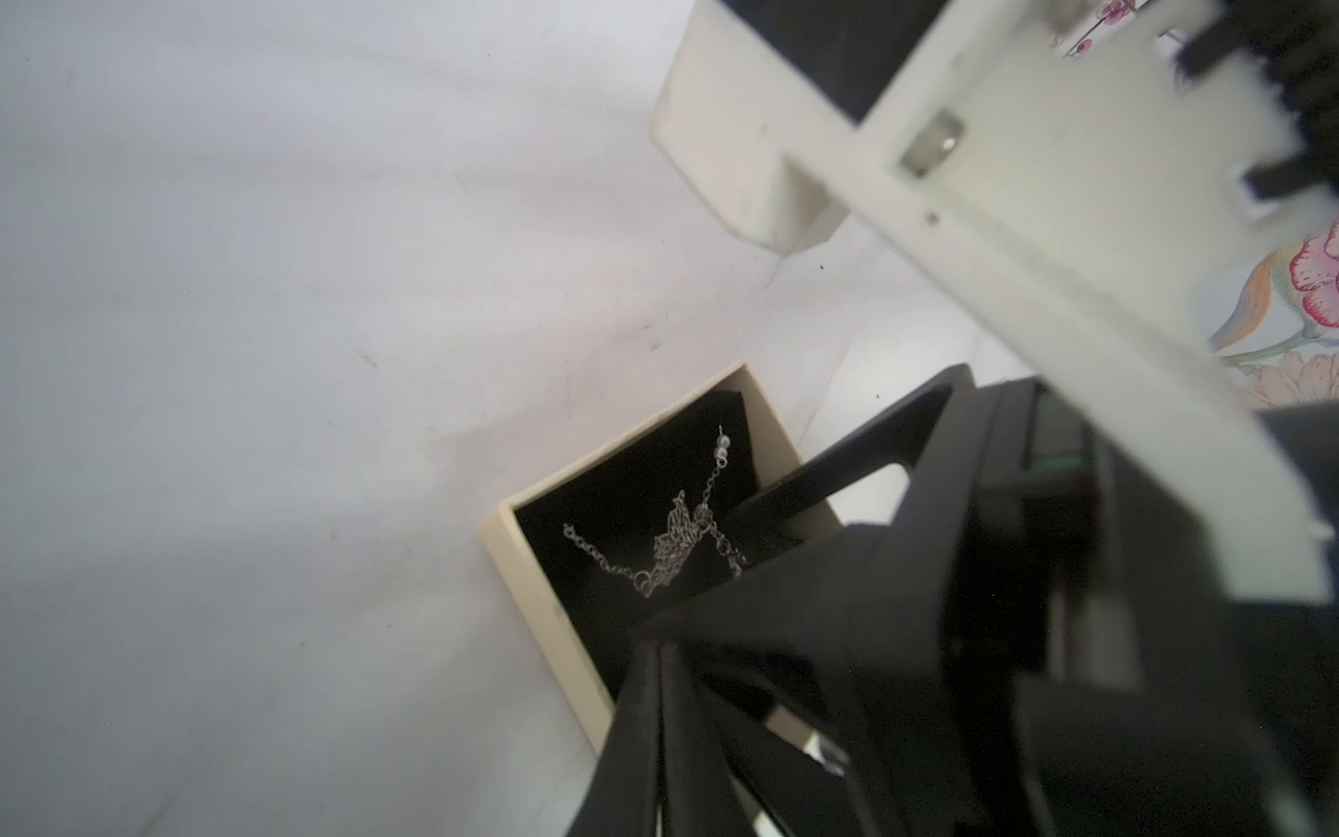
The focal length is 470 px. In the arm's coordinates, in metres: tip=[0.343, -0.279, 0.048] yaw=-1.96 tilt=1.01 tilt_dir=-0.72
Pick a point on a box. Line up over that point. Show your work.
Box: at (579, 690)
Where the gripper would land: (664, 673)
Offset right in the image ≈ -0.009 m
Offset up in the image ≈ -0.004 m
Image right, in the arm's axes = (cos(yaw), sin(yaw)) = (cos(-1.96), sin(-1.96)) = (-0.379, -0.925)
Image up, in the arm's axes = (-sin(yaw), cos(yaw)) = (0.925, -0.379)
Move = offset right · image right + offset up · image up = -0.009 · (-0.379, -0.925) + (-0.004) · (0.925, -0.379) = (0.000, 0.010) m
New position = tip + move = (0.343, -0.279) + (0.000, 0.010) = (0.343, -0.269) m
Length of the move = √(0.000² + 0.010²) = 0.010 m
Lined up to begin with (within 0.02 m)? 0.010 < 0.02, so yes
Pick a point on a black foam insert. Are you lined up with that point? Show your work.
Black foam insert: at (616, 507)
Where the gripper would land: (664, 673)
Offset right in the image ≈ -0.007 m
Offset up in the image ≈ 0.035 m
Image right, in the arm's axes = (cos(yaw), sin(yaw)) = (cos(-1.96), sin(-1.96)) = (-0.379, -0.925)
Image up, in the arm's axes = (-sin(yaw), cos(yaw)) = (0.925, -0.379)
Move = offset right · image right + offset up · image up = -0.007 · (-0.379, -0.925) + 0.035 · (0.925, -0.379) = (0.035, -0.007) m
New position = tip + move = (0.343, -0.279) + (0.035, -0.007) = (0.378, -0.286) m
Length of the move = √(0.035² + (-0.007)²) = 0.036 m
Lined up (within 0.02 m)? 0.036 ≥ 0.02, so no
